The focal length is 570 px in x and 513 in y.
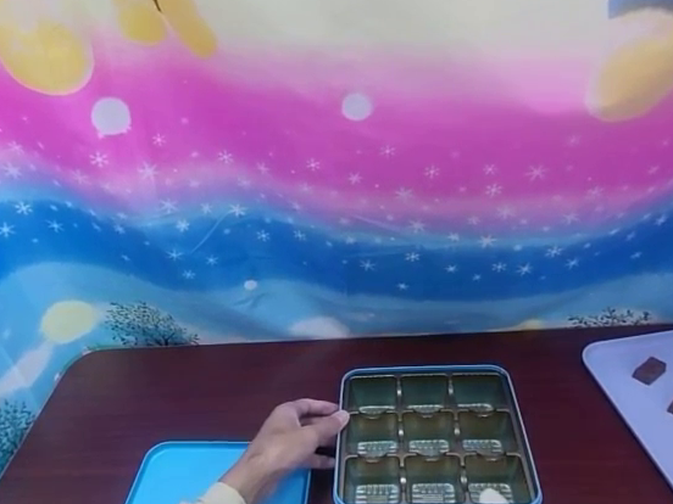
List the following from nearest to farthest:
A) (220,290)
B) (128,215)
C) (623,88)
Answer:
(623,88), (128,215), (220,290)

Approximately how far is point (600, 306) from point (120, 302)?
63.6 centimetres

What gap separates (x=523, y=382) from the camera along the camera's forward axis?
0.674m

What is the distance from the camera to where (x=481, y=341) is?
2.549 feet

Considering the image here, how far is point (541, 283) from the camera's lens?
0.663 meters

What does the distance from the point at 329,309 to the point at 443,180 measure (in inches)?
10.29

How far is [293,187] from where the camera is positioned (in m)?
0.590

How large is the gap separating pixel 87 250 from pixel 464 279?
45.0 cm

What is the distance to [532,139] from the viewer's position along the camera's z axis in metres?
0.502

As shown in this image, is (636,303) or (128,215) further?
(636,303)

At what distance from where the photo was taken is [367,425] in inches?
24.02

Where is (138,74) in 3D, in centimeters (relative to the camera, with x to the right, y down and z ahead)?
(-18.9, -18.9, 55.4)

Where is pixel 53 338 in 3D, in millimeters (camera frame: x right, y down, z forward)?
(-376, 128, 758)

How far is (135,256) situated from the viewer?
67.2 cm

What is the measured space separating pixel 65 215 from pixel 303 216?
0.951ft

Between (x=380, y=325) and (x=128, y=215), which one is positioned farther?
(x=380, y=325)

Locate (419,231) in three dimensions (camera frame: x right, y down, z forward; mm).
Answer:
(86, -24, 595)

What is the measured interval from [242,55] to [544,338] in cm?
53.5

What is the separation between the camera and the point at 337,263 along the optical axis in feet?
2.148

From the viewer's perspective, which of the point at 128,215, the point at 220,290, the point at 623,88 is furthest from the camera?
the point at 220,290

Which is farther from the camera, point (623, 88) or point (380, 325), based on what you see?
point (380, 325)

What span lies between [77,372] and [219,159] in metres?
0.386

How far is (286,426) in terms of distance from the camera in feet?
1.736
